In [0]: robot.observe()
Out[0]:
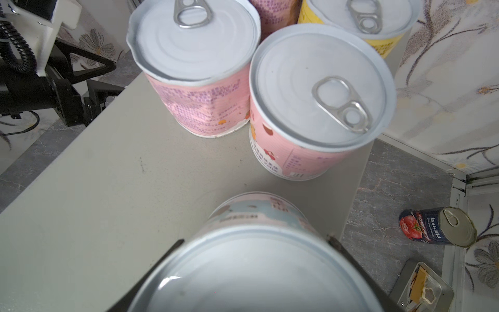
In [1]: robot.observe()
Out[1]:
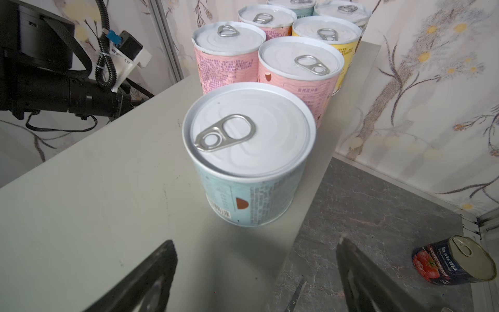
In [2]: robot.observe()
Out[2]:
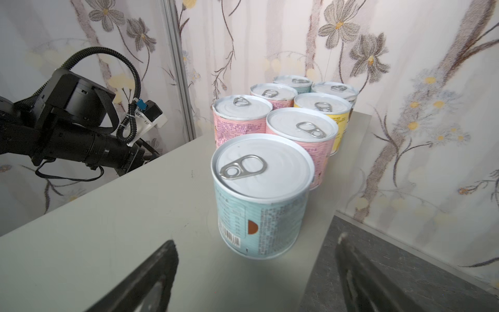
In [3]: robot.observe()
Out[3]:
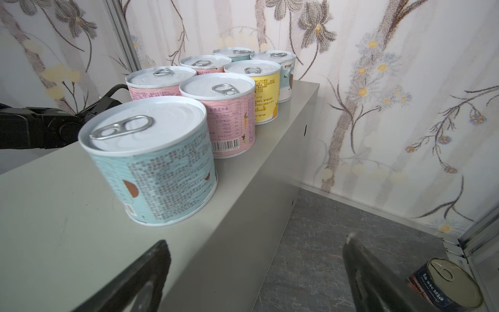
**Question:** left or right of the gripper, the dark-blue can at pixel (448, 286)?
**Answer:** right

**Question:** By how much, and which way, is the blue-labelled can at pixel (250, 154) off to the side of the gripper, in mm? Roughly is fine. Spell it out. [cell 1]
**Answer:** left: two millimetres

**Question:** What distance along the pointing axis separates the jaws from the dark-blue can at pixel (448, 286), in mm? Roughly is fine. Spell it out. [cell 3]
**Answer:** one hundred eight millimetres

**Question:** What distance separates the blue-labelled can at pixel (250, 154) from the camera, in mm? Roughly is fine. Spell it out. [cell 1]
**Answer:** ninety-one millimetres

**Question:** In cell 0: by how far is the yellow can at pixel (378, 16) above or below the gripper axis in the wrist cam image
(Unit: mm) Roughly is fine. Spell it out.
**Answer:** up: one hundred eight millimetres

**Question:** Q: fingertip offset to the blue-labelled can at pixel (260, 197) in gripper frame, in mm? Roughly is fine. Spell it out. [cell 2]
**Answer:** right: four millimetres, up: sixteen millimetres, forward: twenty-one millimetres

